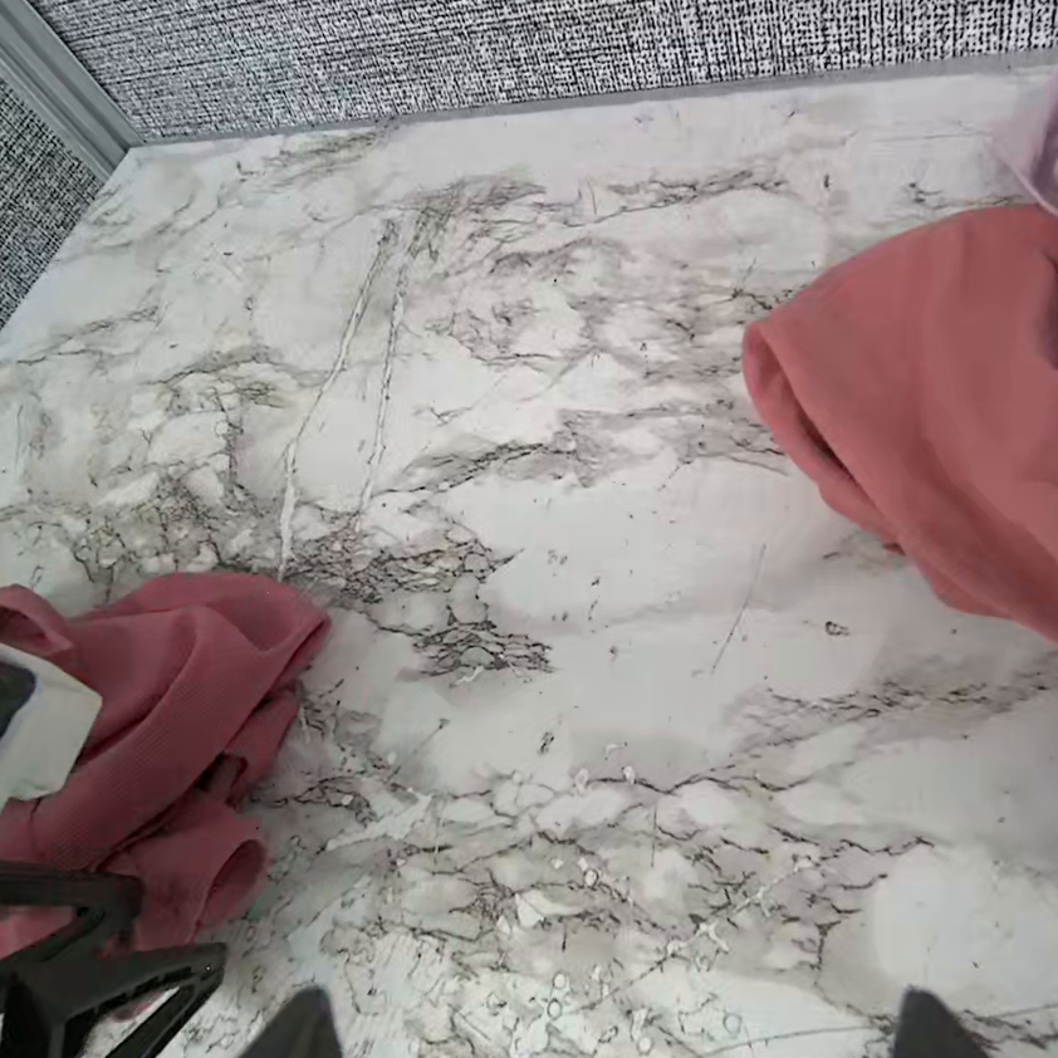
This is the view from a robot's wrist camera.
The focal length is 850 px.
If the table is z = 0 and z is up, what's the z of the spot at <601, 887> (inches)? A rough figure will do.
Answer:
0in
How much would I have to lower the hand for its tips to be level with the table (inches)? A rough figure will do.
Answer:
7in
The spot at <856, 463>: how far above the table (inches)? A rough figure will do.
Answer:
2in
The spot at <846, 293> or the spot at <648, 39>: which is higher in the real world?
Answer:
the spot at <846, 293>
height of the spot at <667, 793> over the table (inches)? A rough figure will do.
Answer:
0in
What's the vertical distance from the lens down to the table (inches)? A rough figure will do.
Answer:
11in
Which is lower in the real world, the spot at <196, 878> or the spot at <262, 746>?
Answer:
the spot at <262, 746>
